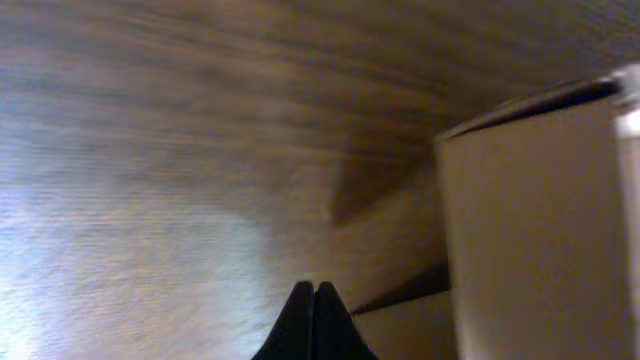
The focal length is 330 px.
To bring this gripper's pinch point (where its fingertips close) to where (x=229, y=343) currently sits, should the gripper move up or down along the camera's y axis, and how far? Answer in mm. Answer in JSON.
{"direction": "down", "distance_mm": 34}

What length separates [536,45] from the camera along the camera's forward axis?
96mm

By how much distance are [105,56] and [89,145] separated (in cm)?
2.0

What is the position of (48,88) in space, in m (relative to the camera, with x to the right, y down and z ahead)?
(-0.052, -0.018, 0.061)

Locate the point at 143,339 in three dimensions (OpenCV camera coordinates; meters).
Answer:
(-0.063, 0.056, 0.114)

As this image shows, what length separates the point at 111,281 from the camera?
93 mm

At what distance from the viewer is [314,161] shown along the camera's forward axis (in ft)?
0.305

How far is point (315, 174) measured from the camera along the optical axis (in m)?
0.096

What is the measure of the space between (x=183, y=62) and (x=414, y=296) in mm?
153

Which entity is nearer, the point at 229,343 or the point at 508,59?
the point at 508,59

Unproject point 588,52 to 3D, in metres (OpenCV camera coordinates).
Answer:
(0.087, -0.042, 0.105)

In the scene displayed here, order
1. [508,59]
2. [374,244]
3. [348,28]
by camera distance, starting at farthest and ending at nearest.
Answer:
[374,244]
[508,59]
[348,28]

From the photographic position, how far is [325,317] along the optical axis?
0.228ft

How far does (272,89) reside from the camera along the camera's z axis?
0.249 ft

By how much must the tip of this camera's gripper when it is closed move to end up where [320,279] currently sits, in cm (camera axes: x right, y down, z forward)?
(0.0, 0.5, 3.4)

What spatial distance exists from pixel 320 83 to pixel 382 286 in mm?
106

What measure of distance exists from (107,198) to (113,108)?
0.079ft

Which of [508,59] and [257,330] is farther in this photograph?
[257,330]

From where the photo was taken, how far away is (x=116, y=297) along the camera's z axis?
98 mm

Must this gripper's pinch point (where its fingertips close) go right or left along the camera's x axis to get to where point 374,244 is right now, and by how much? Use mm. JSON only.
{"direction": "right", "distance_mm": 22}

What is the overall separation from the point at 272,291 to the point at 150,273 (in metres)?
0.044

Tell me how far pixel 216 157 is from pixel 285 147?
1.8 centimetres

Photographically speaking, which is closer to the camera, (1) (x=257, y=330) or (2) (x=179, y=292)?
(2) (x=179, y=292)

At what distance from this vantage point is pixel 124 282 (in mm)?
95

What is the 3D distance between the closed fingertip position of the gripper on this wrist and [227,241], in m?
0.032

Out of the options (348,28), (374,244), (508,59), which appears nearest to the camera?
(348,28)

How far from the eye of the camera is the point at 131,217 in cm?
8.3
